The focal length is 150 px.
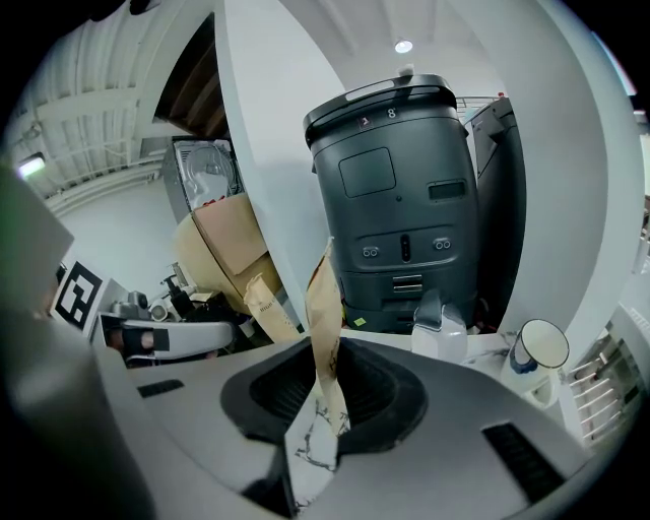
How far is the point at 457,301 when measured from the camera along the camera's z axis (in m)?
0.456

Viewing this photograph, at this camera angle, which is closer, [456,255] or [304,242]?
[456,255]

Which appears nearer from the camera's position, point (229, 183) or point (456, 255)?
point (456, 255)

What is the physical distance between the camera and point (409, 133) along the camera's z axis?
317mm

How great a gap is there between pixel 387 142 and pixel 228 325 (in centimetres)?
52.3

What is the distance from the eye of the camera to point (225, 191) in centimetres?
111.1

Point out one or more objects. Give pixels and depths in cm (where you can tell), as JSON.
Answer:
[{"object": "white cup", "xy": [538, 350]}, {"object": "big dark grey bin", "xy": [401, 194], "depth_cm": 39.5}, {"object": "white pump dispenser", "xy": [439, 326]}, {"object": "tall tan paper packet", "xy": [325, 306], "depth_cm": 8.9}]

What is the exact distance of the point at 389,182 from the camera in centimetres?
39.4

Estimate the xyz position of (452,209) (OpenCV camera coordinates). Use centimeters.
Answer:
(36.3, -14.7, 35.9)

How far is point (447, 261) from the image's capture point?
41.8cm

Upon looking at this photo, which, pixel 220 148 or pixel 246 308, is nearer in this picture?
pixel 246 308

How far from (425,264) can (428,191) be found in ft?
0.745

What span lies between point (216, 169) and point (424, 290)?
1670 millimetres

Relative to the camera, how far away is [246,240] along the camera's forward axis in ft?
1.730

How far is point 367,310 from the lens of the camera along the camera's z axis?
0.617m

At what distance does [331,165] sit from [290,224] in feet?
0.912

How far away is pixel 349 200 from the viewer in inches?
18.33

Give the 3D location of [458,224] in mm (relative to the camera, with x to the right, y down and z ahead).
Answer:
(391, -105, 368)
